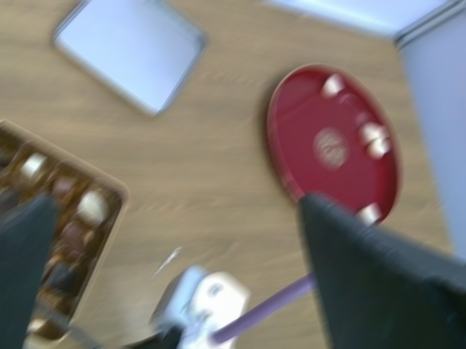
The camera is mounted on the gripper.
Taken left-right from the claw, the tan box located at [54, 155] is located 13.8 cm left.
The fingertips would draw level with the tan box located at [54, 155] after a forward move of 21.8 cm.
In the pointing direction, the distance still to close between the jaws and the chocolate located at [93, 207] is 18.7 cm.
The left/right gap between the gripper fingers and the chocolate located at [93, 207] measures 9.9 cm left.
